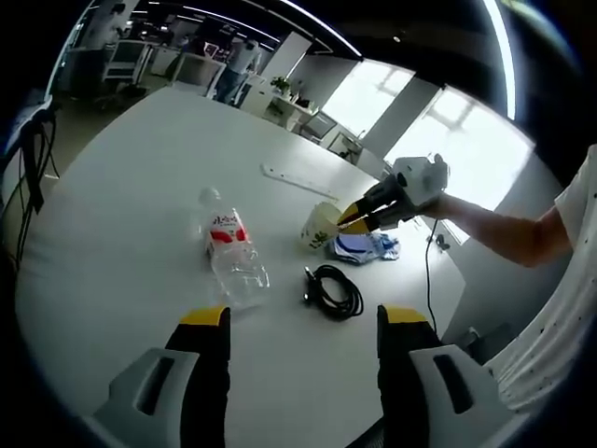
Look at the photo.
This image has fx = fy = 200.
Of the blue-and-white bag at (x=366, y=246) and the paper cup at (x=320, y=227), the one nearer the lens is the paper cup.
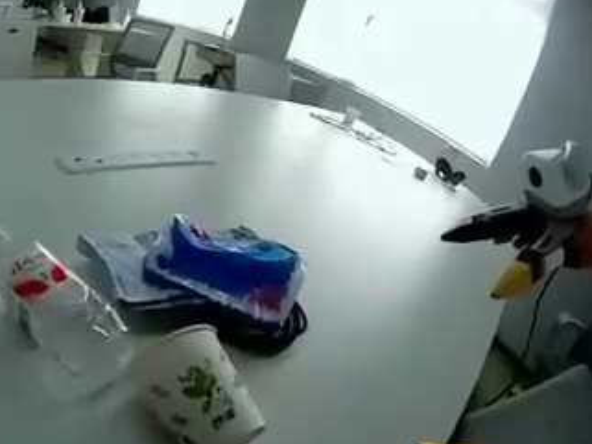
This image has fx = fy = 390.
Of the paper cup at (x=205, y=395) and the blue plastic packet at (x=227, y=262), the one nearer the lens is the paper cup.
